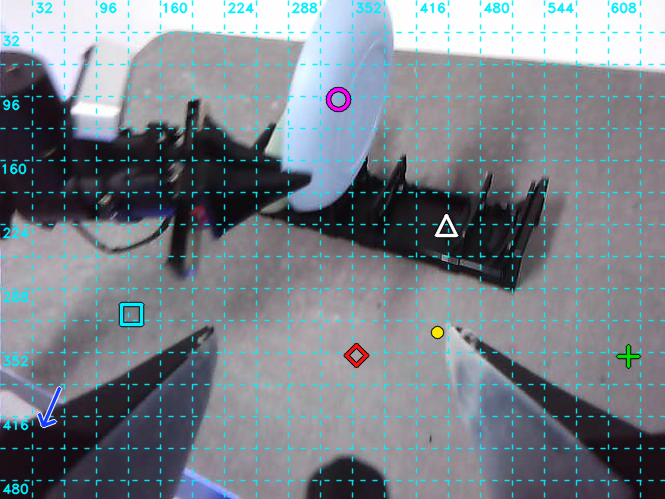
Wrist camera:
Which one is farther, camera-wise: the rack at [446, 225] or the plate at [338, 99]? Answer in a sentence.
Of the two, the rack at [446, 225] and the plate at [338, 99], the farther is the rack.
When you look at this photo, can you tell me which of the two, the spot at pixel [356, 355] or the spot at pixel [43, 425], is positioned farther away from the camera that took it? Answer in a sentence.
Depth comparison of the spot at pixel [356, 355] and the spot at pixel [43, 425]: the farther is the spot at pixel [356, 355].
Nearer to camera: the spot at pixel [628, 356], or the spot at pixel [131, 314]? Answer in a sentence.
Measured from the camera, the closer of the spot at pixel [628, 356] and the spot at pixel [131, 314] is the spot at pixel [628, 356].
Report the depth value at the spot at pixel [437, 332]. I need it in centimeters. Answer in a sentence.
From the lens, the spot at pixel [437, 332] is about 54.0 centimetres away.
